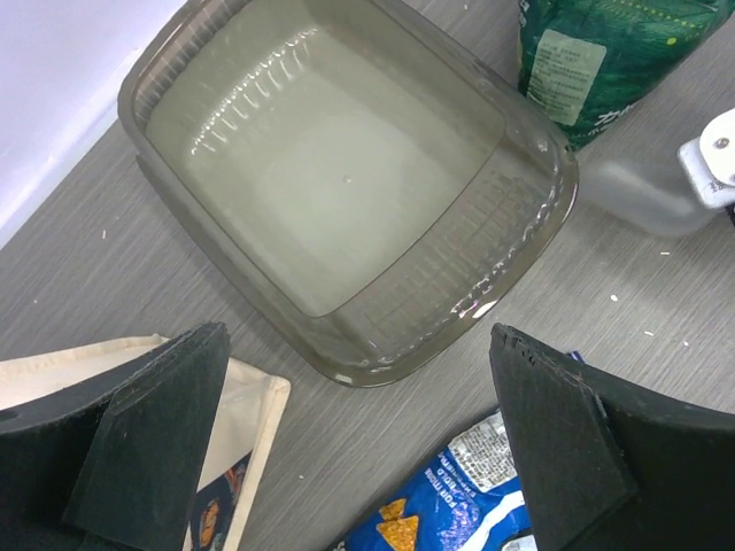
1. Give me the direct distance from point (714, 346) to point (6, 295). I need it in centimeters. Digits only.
69
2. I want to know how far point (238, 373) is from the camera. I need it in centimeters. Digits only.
39
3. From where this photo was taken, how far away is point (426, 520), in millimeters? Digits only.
327
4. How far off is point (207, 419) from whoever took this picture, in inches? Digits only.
5
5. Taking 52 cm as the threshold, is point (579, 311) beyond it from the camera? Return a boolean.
False
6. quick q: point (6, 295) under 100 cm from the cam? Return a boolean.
True
